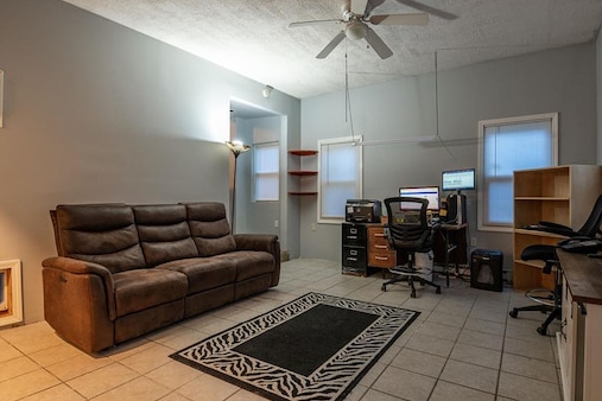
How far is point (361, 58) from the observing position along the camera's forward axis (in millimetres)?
4372

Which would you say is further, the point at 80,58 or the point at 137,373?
the point at 80,58

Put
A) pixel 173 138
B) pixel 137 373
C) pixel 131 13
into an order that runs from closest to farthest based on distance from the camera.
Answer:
pixel 137 373 < pixel 131 13 < pixel 173 138

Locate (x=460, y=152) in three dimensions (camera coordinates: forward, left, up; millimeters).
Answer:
(4643, -2238, 675)

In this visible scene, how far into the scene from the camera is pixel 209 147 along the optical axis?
4593 millimetres

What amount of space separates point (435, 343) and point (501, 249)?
2474mm

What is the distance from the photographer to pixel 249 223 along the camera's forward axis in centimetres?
645

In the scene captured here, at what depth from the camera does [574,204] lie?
10.9ft

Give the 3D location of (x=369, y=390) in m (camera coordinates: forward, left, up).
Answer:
(1.94, -0.40, -1.11)

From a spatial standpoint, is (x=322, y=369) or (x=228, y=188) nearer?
(x=322, y=369)

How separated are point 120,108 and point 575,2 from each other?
4.59 m

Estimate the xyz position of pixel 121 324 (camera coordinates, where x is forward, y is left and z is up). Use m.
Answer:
(2.50, 1.32, -0.92)

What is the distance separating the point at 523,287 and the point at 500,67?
112 inches

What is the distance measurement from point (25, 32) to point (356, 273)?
447cm

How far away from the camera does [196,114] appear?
14.5 ft

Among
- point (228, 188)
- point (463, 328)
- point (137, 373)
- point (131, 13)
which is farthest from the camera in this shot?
point (228, 188)

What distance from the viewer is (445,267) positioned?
426 centimetres

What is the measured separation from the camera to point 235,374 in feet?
7.00

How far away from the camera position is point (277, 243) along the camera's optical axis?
13.0ft

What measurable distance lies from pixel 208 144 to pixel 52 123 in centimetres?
178

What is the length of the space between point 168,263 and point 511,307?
3437 mm

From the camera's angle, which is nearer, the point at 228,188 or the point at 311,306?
the point at 311,306

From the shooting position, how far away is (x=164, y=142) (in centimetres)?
405
